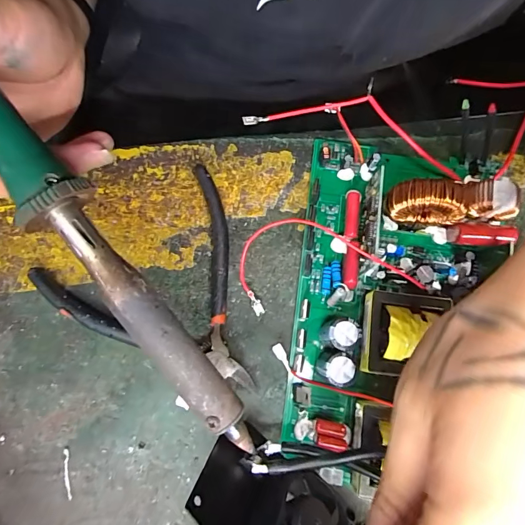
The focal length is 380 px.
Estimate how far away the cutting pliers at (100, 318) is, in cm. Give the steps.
Edges: (30, 269), (253, 388)
True size parallel to the image plane ≈ 15.3 cm
Apparent size = √((253 − 30)² + (388 − 269)²) = 253 px
Depth = focal length × true size / apparent size = 380 × 15.3 / 253 = 23.0 cm
